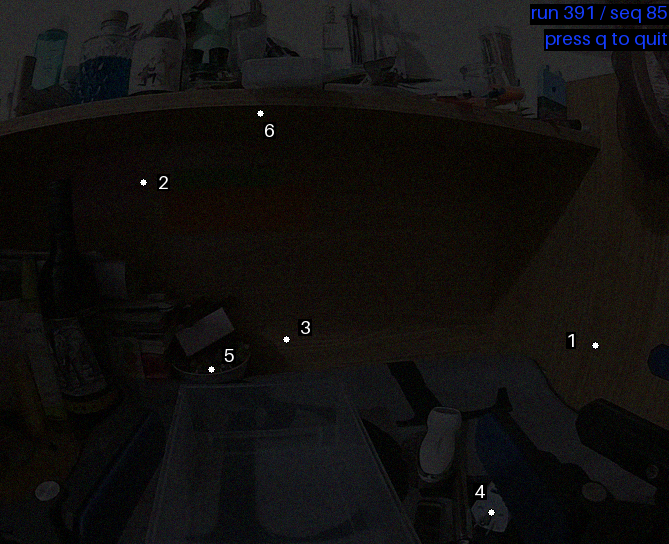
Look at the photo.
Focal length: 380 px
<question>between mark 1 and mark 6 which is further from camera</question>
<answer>Mark 1</answer>
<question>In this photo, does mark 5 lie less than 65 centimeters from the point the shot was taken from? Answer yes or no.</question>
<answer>Yes</answer>
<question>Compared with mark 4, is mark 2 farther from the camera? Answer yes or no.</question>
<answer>Yes</answer>
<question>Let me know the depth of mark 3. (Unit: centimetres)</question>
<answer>56 centimeters</answer>
